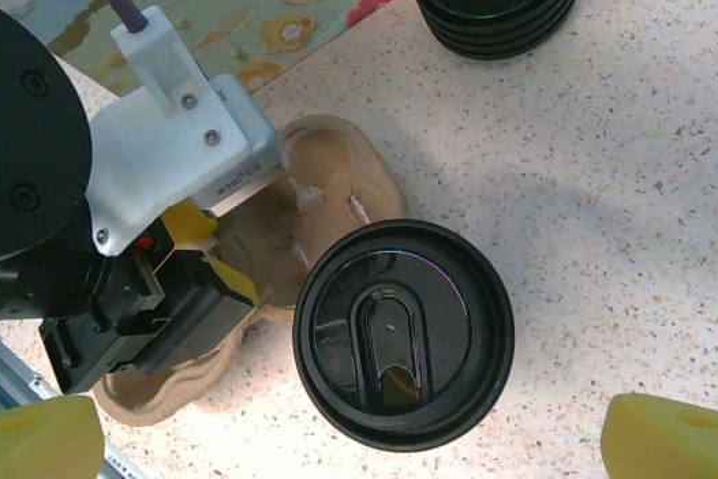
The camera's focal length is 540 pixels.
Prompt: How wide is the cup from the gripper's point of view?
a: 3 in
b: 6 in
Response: a

